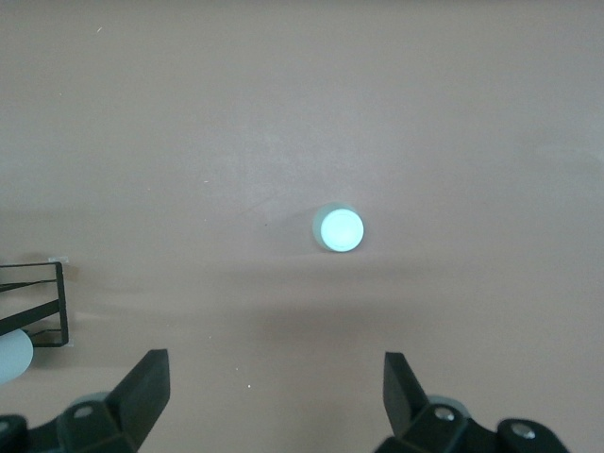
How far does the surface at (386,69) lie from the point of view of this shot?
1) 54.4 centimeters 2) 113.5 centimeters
1

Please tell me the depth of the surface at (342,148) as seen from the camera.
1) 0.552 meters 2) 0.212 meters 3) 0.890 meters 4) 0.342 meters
1

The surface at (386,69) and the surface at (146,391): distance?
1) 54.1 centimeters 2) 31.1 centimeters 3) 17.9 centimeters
1

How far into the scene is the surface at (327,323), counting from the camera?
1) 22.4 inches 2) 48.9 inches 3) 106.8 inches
1

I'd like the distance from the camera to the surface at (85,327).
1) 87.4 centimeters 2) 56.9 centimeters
2

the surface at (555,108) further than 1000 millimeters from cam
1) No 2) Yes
1

